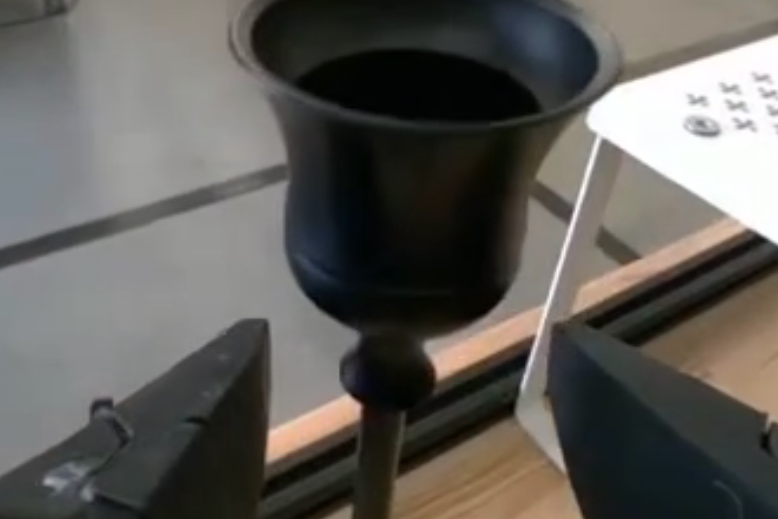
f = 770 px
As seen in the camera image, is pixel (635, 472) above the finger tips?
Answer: No.
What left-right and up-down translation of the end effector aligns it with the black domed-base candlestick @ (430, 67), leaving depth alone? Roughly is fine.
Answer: Right 0 cm, up 4 cm.
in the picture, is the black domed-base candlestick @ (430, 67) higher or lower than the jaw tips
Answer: Higher.
